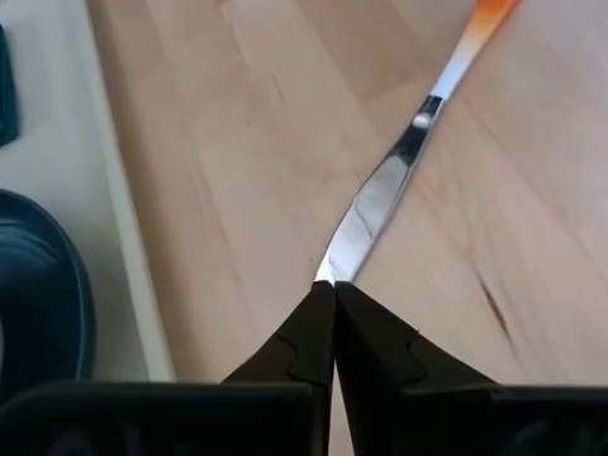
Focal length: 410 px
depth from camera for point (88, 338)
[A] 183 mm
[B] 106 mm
A
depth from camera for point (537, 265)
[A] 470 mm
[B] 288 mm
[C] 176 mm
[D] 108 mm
C
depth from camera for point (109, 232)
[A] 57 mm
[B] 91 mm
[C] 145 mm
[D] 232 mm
D
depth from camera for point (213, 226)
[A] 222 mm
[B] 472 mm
A
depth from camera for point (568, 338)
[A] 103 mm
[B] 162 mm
B
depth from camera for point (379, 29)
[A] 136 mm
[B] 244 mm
B
